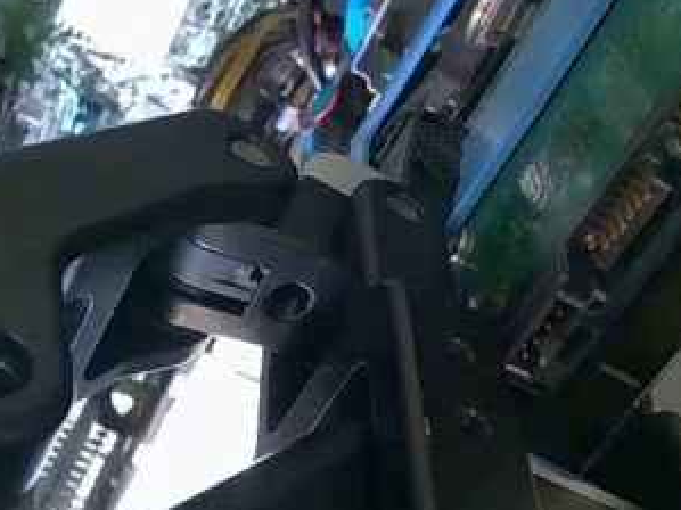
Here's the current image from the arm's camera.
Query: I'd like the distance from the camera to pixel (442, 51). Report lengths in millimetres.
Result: roughly 159 mm
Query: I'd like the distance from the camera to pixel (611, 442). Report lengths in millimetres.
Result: roughly 106 mm
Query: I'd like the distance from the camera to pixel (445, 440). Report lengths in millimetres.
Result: roughly 77 mm
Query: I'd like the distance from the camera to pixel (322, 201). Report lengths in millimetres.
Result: roughly 114 mm
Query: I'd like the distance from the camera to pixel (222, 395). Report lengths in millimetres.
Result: roughly 303 mm
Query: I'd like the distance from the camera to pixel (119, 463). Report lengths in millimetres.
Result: roughly 427 mm
